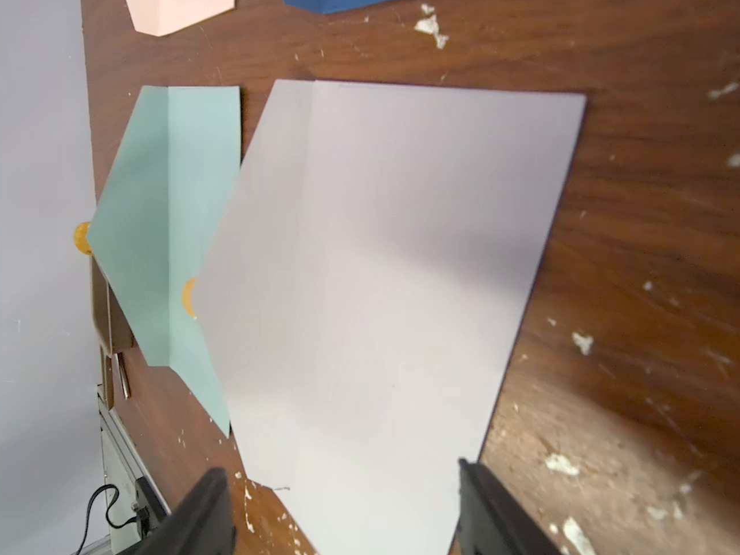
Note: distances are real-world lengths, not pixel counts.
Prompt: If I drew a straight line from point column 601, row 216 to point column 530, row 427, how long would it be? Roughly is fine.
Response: 7 centimetres

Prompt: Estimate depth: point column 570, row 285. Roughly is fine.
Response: 12 centimetres

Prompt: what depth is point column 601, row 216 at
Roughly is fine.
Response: 12 centimetres

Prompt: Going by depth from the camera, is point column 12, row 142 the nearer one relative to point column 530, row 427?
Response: no

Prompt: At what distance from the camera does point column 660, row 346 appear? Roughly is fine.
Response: 11 centimetres

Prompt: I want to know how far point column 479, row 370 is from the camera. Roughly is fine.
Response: 14 centimetres

